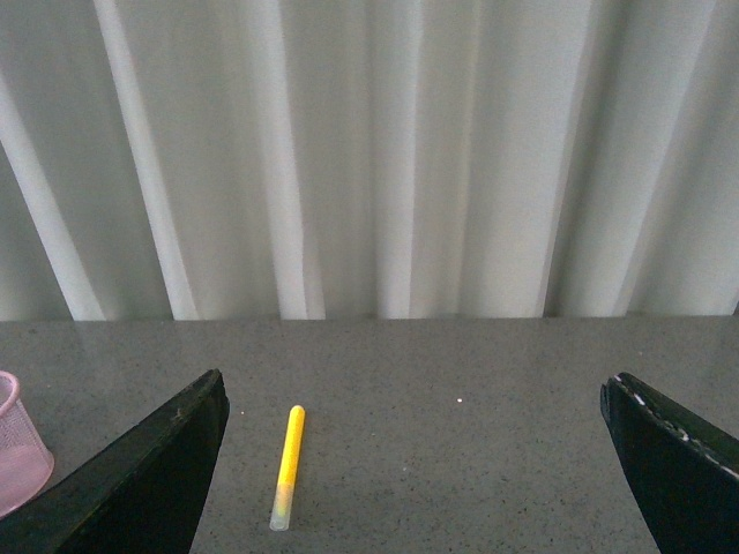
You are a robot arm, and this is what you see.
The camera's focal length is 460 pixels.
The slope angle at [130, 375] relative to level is 0 deg.
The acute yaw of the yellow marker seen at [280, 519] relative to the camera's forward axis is 0 deg.
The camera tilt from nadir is 62 deg.
